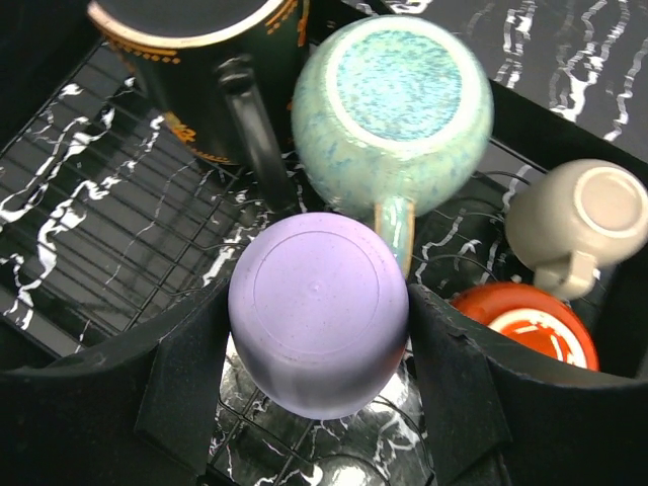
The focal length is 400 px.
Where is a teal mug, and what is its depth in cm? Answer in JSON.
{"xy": [392, 100], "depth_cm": 18.1}
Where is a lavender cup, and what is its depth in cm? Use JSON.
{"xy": [320, 306], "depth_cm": 11.5}
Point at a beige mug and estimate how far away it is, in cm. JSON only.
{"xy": [579, 222], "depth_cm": 20.7}
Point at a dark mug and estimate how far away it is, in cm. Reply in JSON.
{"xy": [217, 63], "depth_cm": 16.7}
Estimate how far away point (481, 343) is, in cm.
9.0
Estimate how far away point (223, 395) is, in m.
0.258
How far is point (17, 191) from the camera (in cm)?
28.7
